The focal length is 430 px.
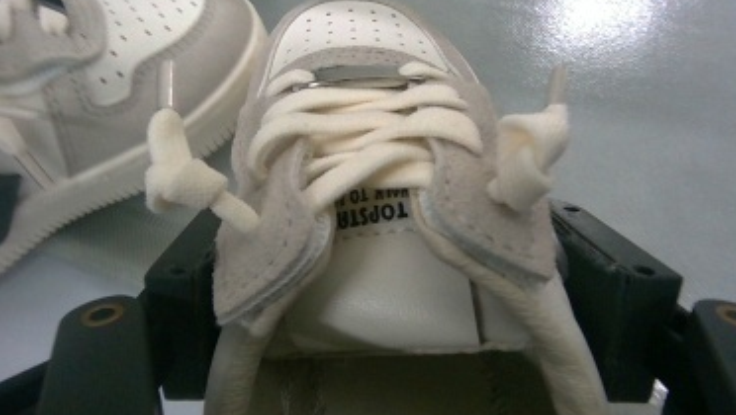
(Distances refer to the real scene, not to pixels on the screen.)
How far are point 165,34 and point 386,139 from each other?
0.114 m

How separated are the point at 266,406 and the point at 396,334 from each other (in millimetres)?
27

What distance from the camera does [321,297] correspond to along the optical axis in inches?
2.69

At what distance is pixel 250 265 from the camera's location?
63mm

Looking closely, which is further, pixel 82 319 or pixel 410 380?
pixel 410 380

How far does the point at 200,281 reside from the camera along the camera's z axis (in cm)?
6.9

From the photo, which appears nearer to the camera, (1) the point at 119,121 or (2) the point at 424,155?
(2) the point at 424,155

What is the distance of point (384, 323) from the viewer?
0.066 metres

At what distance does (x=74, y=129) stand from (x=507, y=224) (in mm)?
133

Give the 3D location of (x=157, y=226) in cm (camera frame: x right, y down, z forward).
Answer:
(-7.6, 0.7, 15.1)

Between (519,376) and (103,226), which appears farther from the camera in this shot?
(103,226)

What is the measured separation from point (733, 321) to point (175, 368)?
0.085m

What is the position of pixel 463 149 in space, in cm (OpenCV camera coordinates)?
(1.6, -0.9, 7.0)

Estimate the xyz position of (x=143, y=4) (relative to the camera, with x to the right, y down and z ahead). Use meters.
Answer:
(-0.078, -0.071, 0.145)

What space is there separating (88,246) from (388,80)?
0.131 metres

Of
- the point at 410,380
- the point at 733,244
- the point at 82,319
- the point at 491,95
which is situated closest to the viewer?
the point at 82,319

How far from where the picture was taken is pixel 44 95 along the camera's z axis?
0.407 ft

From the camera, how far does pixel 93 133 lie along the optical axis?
13.3cm

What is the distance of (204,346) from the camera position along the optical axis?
0.229 feet

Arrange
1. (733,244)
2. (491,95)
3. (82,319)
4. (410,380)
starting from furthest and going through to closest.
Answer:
(491,95) → (733,244) → (410,380) → (82,319)

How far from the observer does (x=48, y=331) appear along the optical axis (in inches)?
5.42

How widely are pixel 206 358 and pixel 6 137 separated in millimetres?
102

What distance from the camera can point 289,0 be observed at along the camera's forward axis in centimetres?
20.7
